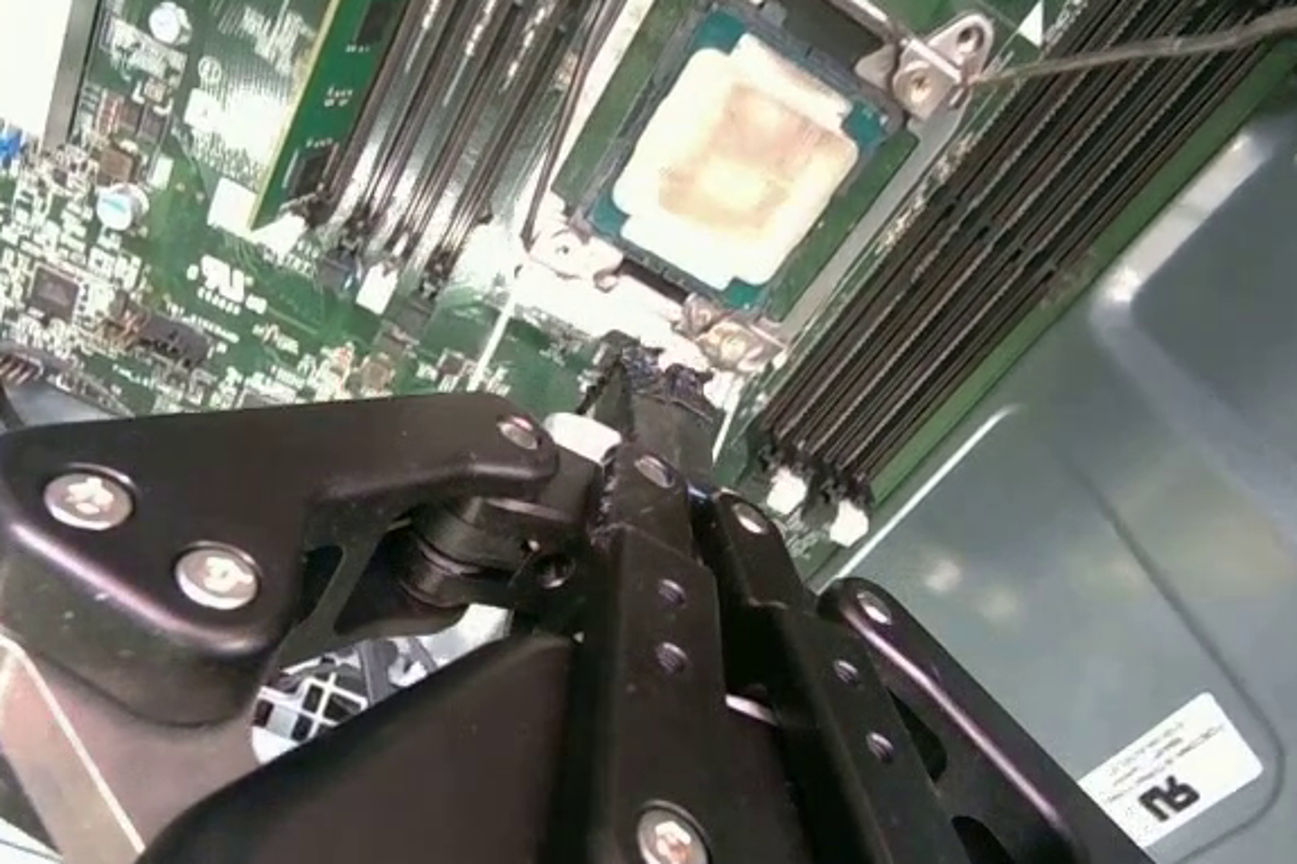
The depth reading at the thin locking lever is 0.18 metres.
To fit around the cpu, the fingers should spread 0.04 metres.
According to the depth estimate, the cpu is 0.19 metres from the camera.
